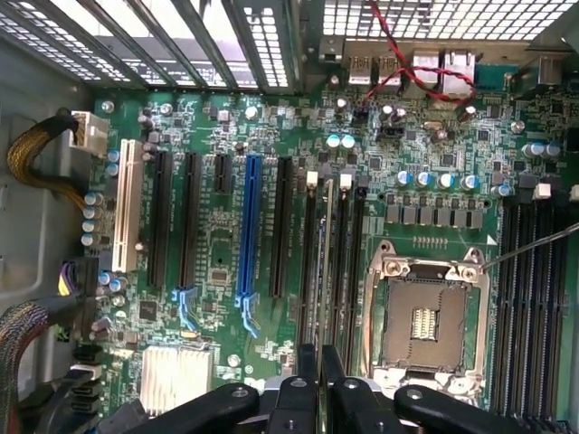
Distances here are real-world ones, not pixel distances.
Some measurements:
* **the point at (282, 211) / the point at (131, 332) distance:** 0.133 metres
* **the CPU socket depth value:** 0.227 metres
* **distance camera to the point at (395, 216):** 0.226 metres
